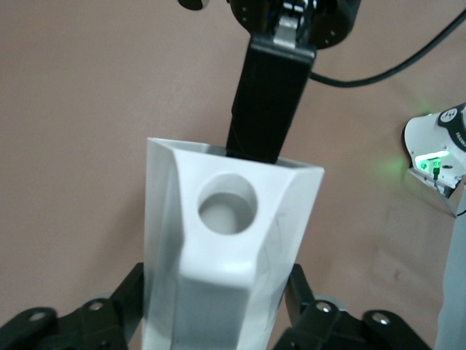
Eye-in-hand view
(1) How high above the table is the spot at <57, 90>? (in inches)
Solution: 0.0 in
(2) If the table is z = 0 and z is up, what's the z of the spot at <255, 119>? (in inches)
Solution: 15.8 in
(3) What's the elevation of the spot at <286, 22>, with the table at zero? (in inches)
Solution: 16.5 in
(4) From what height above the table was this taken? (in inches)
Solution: 21.1 in
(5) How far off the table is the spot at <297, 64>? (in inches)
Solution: 16.9 in
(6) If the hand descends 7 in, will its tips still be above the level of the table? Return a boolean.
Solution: True
